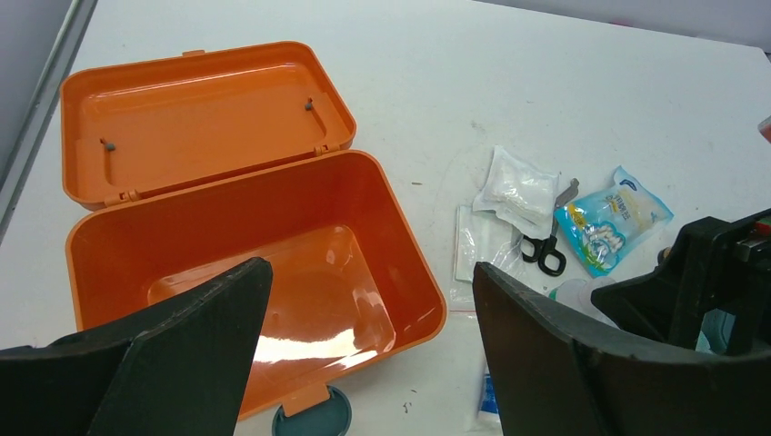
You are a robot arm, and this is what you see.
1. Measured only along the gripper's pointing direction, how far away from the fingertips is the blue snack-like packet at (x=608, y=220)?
22 centimeters.
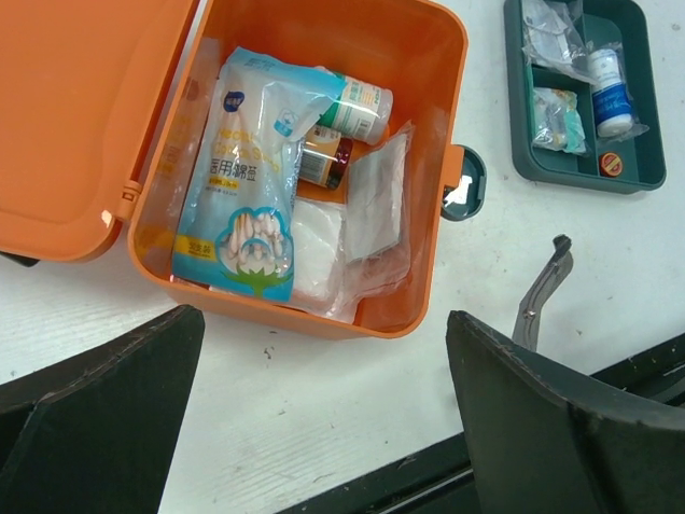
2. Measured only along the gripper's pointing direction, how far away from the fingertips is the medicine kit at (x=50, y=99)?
15 centimeters.
